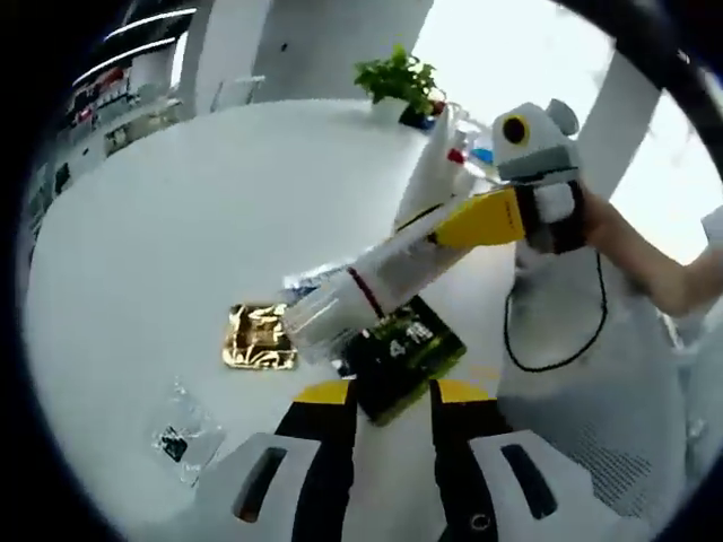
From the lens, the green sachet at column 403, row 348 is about 20.6 centimeters away.
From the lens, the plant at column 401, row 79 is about 70.8 centimeters away.
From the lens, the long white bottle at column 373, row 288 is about 10.3 centimeters away.
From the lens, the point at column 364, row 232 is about 30.4 centimeters away.
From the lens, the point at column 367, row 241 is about 29.4 centimeters away.
